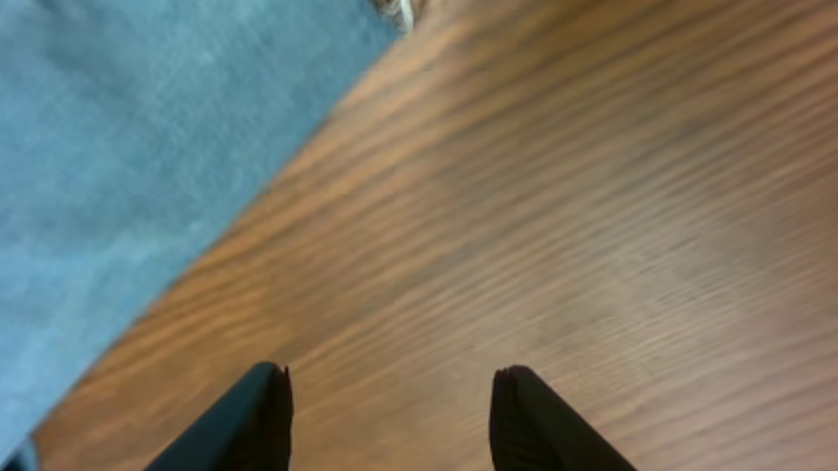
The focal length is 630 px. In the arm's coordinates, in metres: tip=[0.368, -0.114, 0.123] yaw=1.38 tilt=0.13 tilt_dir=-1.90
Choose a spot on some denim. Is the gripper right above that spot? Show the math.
Denim: pixel (58, 95)
Spot straight below the gripper: (439, 117)
Error right in the picture: about -0.141 m
Error up in the picture: about 0.002 m
Picture right, in the arm's axes = (cos(yaw), sin(yaw)) = (cos(1.38), sin(1.38)) = (0.190, 0.982)
Picture up, in the arm's axes = (-sin(yaw), cos(yaw)) = (-0.982, 0.190)
Move = error right * picture right + error up * picture up = -0.141 * (0.190, 0.982) + 0.002 * (-0.982, 0.190) = (-0.029, -0.138) m
Target = tip + move = (0.368, -0.114) + (-0.029, -0.138) = (0.339, -0.252) m
Distance to move = sqrt((-0.029)^2 + (-0.138)^2) = 0.141 m
Lined up (within 0.02 m)? 0.141 >= 0.02, so no
